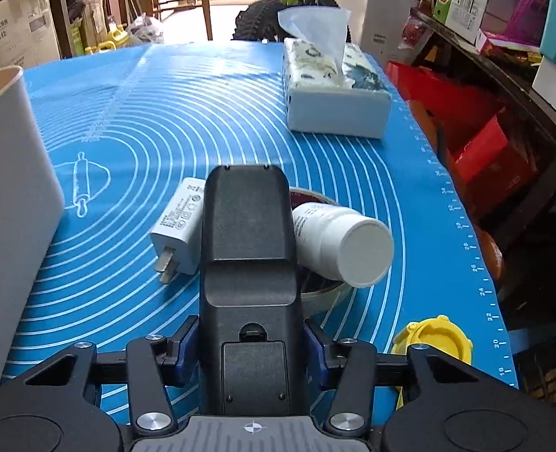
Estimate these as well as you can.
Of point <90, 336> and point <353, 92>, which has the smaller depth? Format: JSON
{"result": "point <90, 336>"}
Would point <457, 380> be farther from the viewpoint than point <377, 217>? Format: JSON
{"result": false}
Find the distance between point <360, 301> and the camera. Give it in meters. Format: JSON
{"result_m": 0.189}
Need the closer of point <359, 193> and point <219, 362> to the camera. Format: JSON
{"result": "point <219, 362>"}
